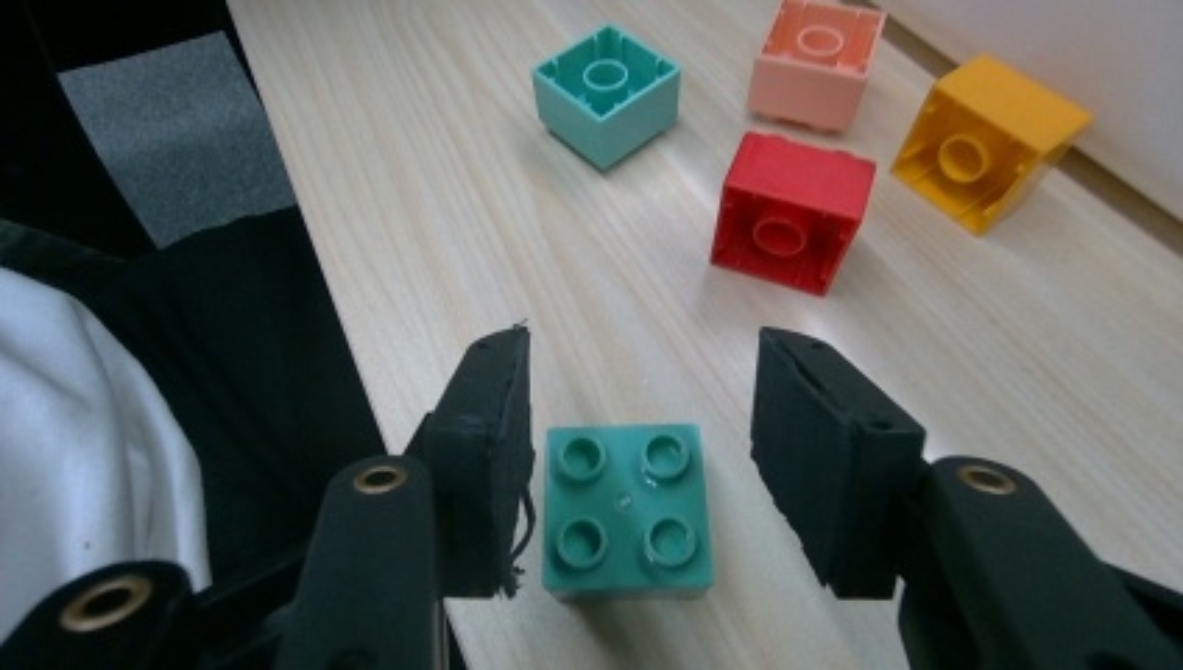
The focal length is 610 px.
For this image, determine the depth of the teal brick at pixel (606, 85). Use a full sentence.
From the viewpoint of this photo, the teal brick at pixel (606, 85) is 18.4 cm away.
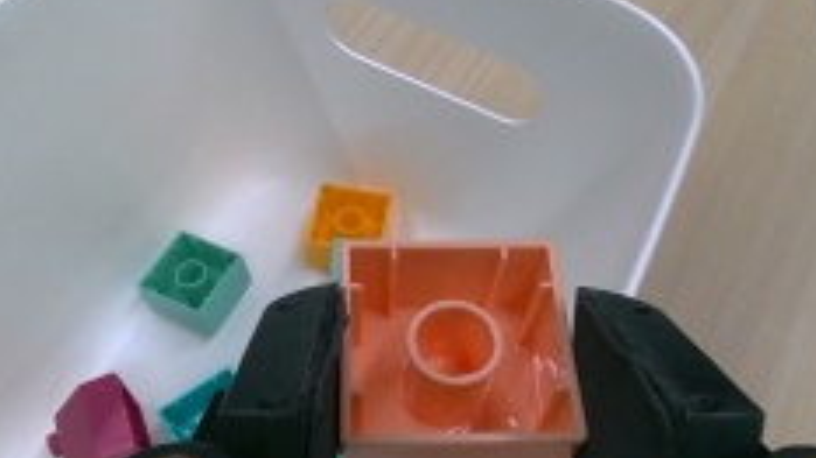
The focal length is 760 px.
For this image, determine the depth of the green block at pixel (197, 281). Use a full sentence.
From the viewpoint of this photo, the green block at pixel (197, 281) is 31.6 cm away.
